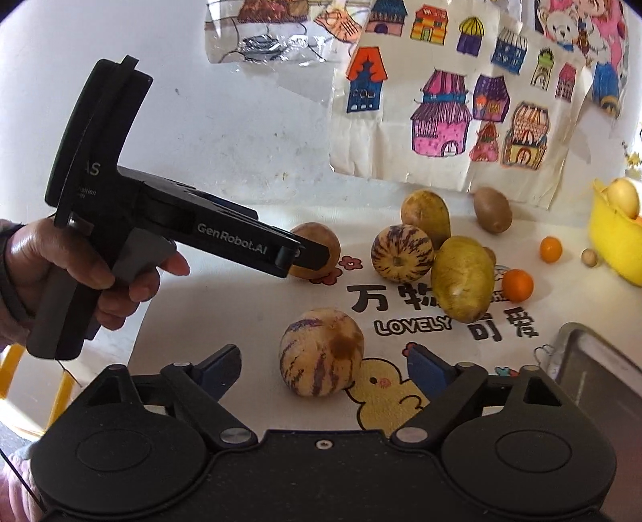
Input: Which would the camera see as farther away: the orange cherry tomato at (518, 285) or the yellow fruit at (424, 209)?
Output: the yellow fruit
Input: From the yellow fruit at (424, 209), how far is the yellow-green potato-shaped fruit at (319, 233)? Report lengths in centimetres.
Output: 12.1 cm
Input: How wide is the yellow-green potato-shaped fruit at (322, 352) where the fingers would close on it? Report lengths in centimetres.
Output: 4.6 cm
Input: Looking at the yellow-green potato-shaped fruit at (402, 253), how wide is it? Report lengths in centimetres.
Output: 5.2 cm
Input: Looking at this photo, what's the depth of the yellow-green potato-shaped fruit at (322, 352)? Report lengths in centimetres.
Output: 15.1 cm
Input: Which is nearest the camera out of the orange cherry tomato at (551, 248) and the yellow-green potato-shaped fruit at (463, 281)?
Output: the yellow-green potato-shaped fruit
